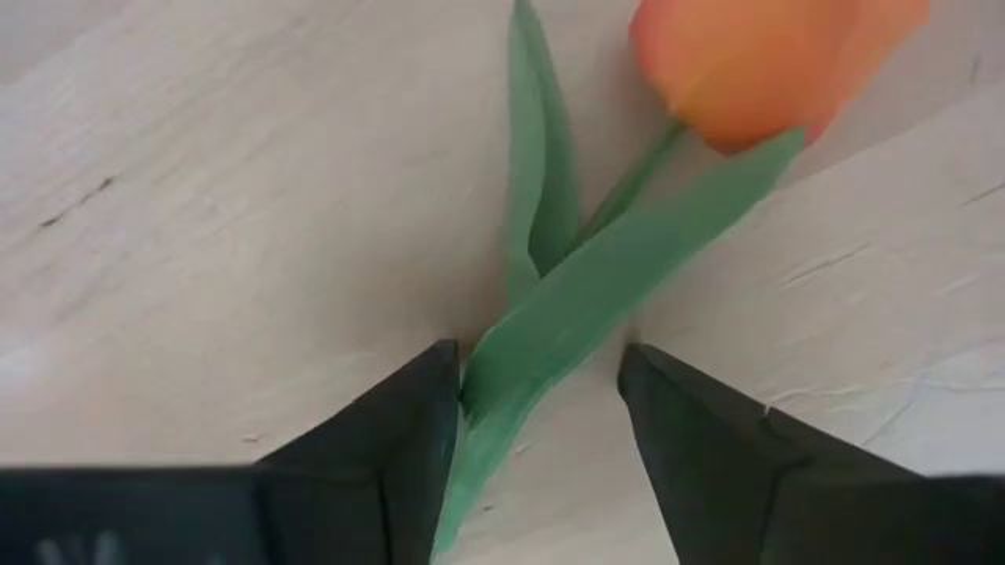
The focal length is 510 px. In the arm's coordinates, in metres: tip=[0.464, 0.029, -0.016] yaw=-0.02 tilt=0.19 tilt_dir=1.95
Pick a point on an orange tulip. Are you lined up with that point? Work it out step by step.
Orange tulip: at (756, 63)
Spot straight below the gripper: (550, 368)
Error right in the picture ≈ 0.031 m
Error up in the picture ≈ 0.059 m
Picture right, in the arm's axes = (cos(yaw), sin(yaw)) = (cos(-0.02), sin(-0.02)) = (1.000, -0.020)
Picture up, in the arm's axes = (-sin(yaw), cos(yaw)) = (0.020, 1.000)
Move = error right · picture right + error up · picture up = 0.031 · (1.000, -0.020) + 0.059 · (0.020, 1.000) = (0.032, 0.058) m
New position = tip + move = (0.464, 0.029) + (0.032, 0.058) = (0.496, 0.087) m
Distance to move = √(0.032² + 0.058²) = 0.066 m
Lined up (within 0.02 m)? 0.066 ≥ 0.02, so no
